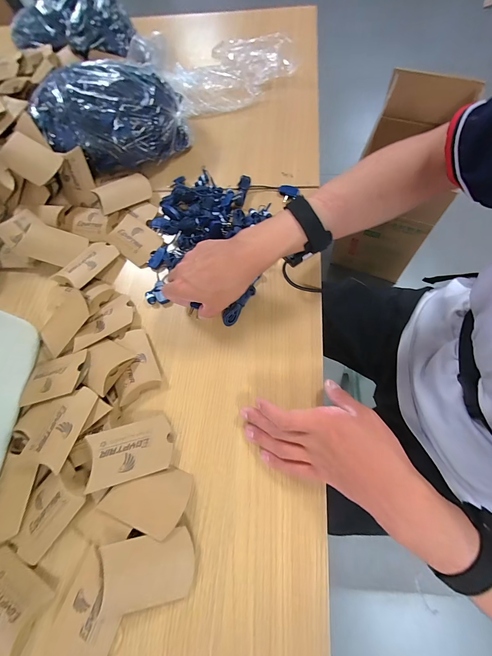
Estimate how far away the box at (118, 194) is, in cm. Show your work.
Endpoints: (99, 202), (149, 183)
Actual size ≈ 9.0 cm
Apparent size = sqrt((149 - 99)^2 + (202 - 183)^2) = 53 px
Focal length ≈ 290 px
Depth = focal length * actual size / apparent size = 290 * 9.0 / 53 = 49.2 cm
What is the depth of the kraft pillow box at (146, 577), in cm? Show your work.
Endpoints: (103, 583), (195, 561)
Actual size ≈ 9.4 cm
Apparent size = sqrt((195 - 103)^2 + (583 - 561)^2) = 95 px
Depth = focal length * actual size / apparent size = 290 * 9.4 / 95 = 28.7 cm
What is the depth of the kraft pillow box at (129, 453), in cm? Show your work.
Endpoints: (90, 466), (173, 440)
Actual size ≈ 9.8 cm
Apparent size = sqrt((173 - 90)^2 + (466 - 440)^2) = 87 px
Depth = focal length * actual size / apparent size = 290 * 9.8 / 87 = 32.7 cm
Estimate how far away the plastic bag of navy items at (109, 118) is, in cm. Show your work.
Endpoints: (32, 120), (185, 120)
Actual size ≈ 25.8 cm
Apparent size = 185 - 32 = 153 px
Depth = focal length * actual size / apparent size = 290 * 25.8 / 153 = 48.9 cm
